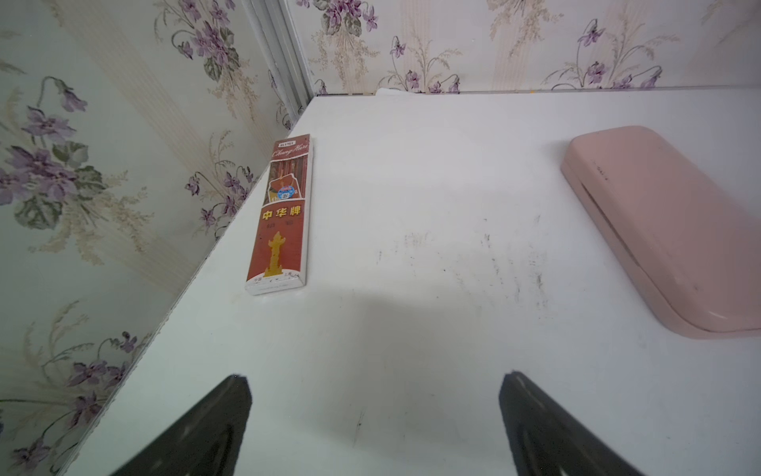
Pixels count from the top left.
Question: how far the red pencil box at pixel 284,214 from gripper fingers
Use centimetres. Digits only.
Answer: 19.9

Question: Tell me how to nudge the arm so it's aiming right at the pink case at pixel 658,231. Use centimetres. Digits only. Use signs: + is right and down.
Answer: +18.8, -1.0

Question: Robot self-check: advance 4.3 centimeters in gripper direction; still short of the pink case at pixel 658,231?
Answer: Yes.

